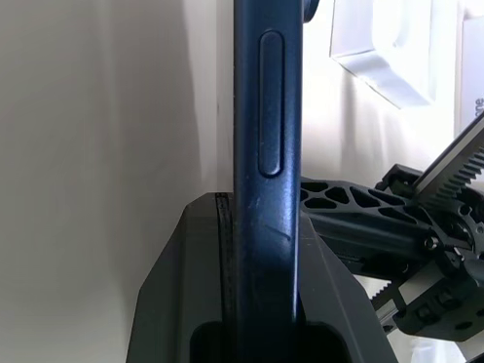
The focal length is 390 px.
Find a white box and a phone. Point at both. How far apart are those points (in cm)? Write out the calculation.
White box: pixel (480, 71), depth ≈ 35.2 cm
Phone: pixel (269, 130), depth ≈ 5.9 cm
Gap in the image plane ≈ 26.4 cm
Depth gap = 35.2 - 5.9 = 29.3 cm
Distance = √(gap in the image plane² + depth gap²) = √(26.4² + 29.3²) = 39.4 cm
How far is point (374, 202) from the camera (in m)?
0.136
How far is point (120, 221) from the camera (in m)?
0.105
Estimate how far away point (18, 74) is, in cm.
8.9
